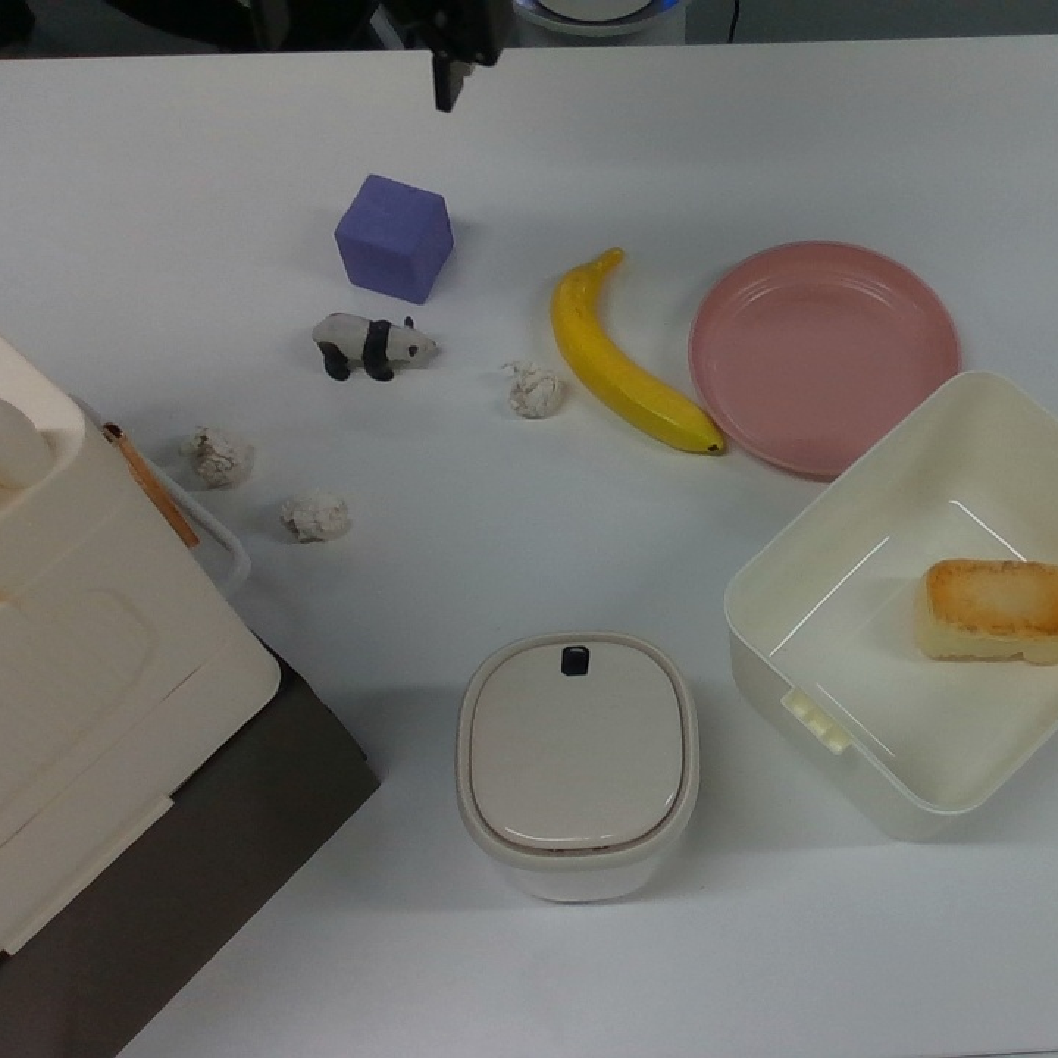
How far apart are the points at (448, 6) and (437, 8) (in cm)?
0.6
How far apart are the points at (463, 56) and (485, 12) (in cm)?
3.6
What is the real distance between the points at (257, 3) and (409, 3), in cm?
8.8
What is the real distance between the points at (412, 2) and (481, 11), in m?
0.04
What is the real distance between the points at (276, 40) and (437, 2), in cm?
9.8
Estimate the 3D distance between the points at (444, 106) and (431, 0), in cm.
5.8
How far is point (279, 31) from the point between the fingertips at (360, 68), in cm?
4.3
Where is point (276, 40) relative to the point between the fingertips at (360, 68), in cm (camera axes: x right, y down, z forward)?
-4.1, -1.2, -0.4
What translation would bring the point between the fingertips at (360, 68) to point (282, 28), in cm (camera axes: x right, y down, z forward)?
-3.9, -2.0, -0.1
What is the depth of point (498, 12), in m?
0.61
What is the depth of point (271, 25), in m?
0.64
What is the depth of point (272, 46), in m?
0.65
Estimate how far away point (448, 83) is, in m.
0.64
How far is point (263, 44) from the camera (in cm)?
64.9
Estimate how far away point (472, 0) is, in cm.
57.8
